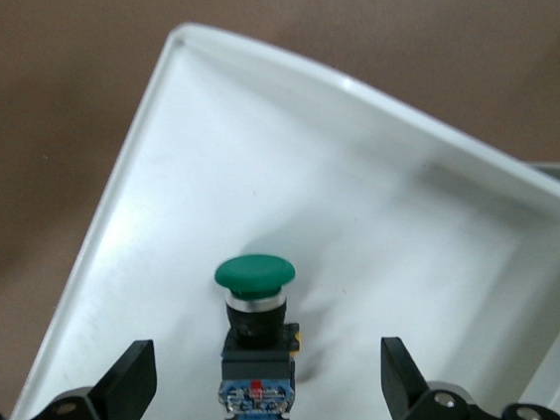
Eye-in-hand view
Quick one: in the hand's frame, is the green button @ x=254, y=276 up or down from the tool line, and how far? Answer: 2.5 centimetres up
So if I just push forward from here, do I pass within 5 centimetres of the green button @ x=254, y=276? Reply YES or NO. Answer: YES
